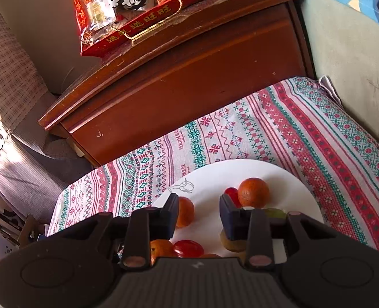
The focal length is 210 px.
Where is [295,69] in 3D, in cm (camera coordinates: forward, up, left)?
(28.7, 13.2, -16.5)

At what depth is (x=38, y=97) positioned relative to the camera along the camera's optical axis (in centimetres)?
52.6

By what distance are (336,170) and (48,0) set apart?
0.905 metres

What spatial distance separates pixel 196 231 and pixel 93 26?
49.4cm

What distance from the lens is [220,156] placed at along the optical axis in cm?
28.3

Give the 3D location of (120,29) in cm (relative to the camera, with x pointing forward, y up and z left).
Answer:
(41.2, 28.4, 16.1)

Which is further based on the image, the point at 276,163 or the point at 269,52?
the point at 269,52

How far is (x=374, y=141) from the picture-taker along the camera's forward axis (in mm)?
168

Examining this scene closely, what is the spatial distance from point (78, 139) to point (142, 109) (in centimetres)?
15.2

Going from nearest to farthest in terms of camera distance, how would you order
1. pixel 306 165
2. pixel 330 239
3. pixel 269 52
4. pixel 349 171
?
pixel 330 239 → pixel 349 171 → pixel 306 165 → pixel 269 52

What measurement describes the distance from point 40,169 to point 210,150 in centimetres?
49.2

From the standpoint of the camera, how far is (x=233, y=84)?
1.005ft

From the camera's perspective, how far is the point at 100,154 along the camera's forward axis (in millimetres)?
400

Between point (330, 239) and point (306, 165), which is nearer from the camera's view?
point (330, 239)

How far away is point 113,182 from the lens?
0.361m

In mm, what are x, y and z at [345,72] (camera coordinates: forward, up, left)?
(199, 100, -194)

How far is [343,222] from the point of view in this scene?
0.144 m

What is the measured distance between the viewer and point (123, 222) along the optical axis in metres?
0.091

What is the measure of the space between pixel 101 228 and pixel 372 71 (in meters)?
0.253

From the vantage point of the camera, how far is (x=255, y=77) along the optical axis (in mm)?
298

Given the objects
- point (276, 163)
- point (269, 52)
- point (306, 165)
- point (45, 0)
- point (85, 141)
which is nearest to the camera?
point (306, 165)

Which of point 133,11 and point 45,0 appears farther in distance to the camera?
point 45,0

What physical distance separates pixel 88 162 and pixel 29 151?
0.644ft
